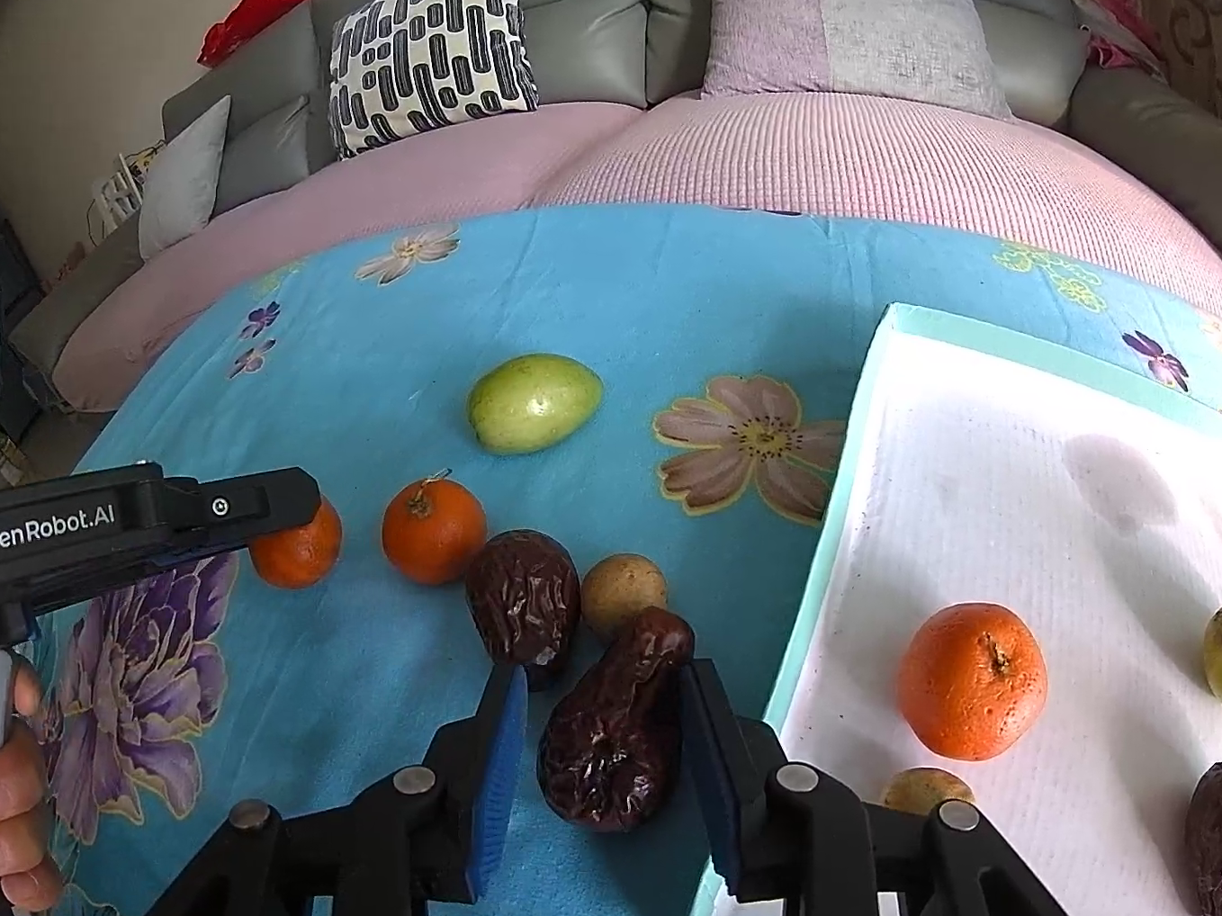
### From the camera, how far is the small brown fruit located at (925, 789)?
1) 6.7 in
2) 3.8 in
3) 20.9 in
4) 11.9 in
2) 3.8 in

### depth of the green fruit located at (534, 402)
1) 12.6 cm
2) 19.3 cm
2) 19.3 cm

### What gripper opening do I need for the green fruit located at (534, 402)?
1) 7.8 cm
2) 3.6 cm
2) 3.6 cm

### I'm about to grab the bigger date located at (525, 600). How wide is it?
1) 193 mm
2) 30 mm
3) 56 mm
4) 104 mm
2) 30 mm

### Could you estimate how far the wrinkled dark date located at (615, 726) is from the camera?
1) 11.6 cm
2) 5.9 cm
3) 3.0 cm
1) 11.6 cm

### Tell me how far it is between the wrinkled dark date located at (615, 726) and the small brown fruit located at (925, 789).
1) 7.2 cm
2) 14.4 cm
1) 7.2 cm

